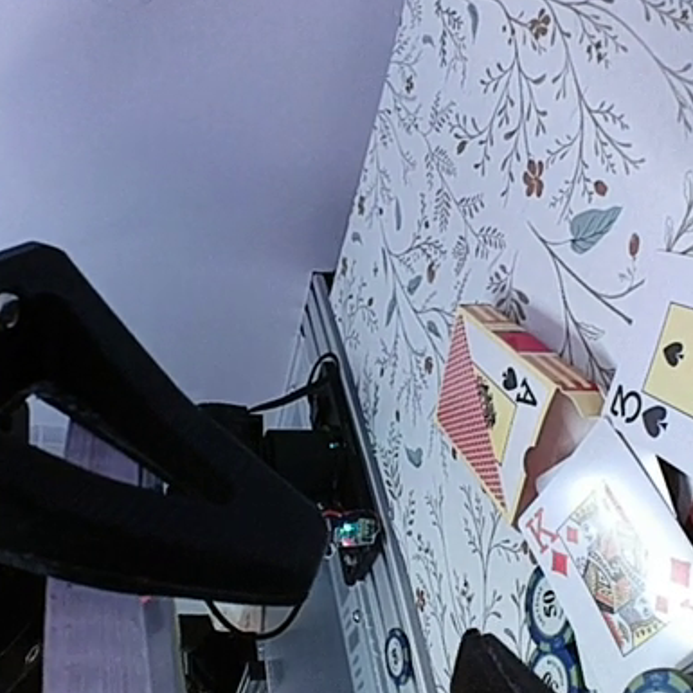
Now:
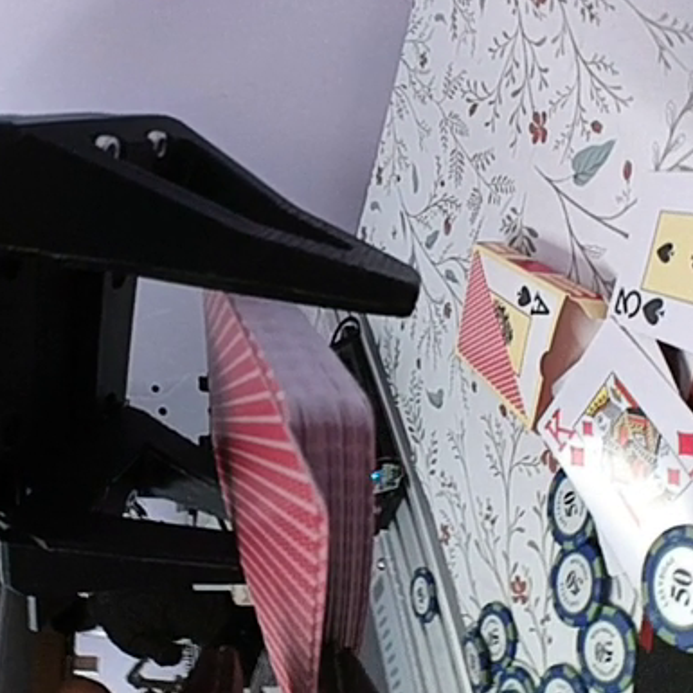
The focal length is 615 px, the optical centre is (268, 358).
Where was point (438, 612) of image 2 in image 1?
[412, 677]
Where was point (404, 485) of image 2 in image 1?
[380, 540]
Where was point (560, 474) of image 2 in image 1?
[540, 571]
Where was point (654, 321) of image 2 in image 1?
[654, 433]
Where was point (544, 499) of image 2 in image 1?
[523, 590]
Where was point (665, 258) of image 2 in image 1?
[672, 360]
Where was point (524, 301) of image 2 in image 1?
[510, 385]
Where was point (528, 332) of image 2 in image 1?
[512, 420]
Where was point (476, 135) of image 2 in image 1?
[464, 177]
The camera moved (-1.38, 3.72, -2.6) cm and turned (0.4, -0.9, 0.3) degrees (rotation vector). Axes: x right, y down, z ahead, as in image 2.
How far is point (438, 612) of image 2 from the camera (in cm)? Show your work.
Match in image 1: (412, 677)
Lens distortion: too large to triangulate
Estimated depth ~ 37.2 cm
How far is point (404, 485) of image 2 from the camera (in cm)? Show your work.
Match in image 1: (380, 540)
Lens distortion: too large to triangulate
Estimated depth ~ 44.3 cm
